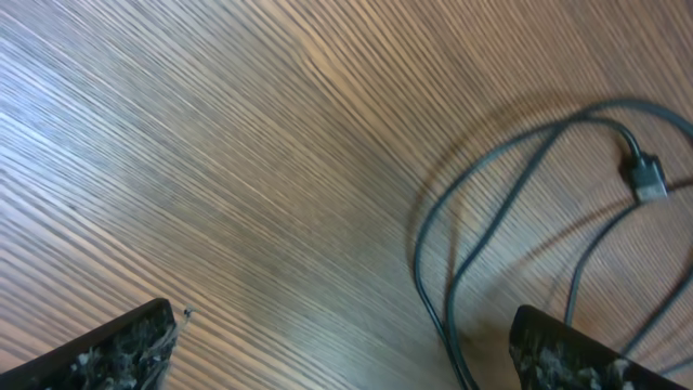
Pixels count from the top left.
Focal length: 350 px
<question>What is the Euclidean distance from the gripper fingertips to the plug at (646, 176) (centimetres)? Number only.</question>
<answer>18.6</answer>
